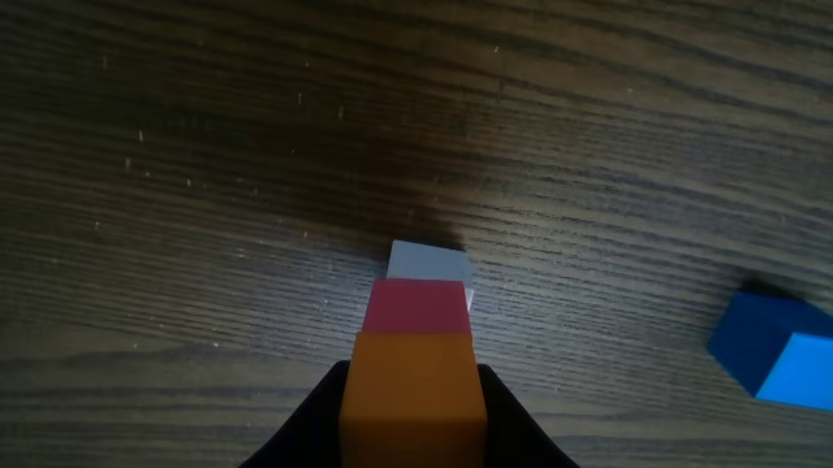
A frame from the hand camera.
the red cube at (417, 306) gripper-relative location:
right by 0.1 cm, then up by 1.2 cm, then forward by 1.6 cm
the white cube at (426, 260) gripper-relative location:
right by 0.3 cm, then up by 0.6 cm, then forward by 5.0 cm
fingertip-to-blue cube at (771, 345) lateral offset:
right by 11.0 cm
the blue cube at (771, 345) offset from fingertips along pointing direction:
3.7 cm
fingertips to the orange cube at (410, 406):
2.3 cm
